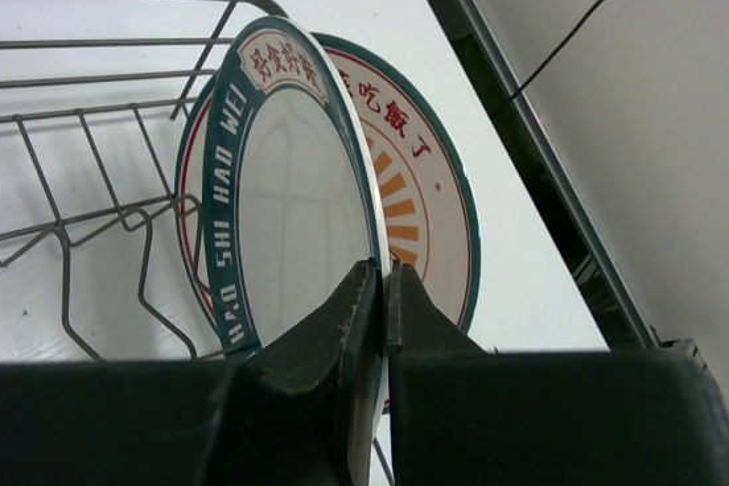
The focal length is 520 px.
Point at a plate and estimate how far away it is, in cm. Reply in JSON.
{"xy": [424, 188], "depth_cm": 23.0}
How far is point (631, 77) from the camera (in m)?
0.70
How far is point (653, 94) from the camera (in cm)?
68.9
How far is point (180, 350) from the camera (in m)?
0.31
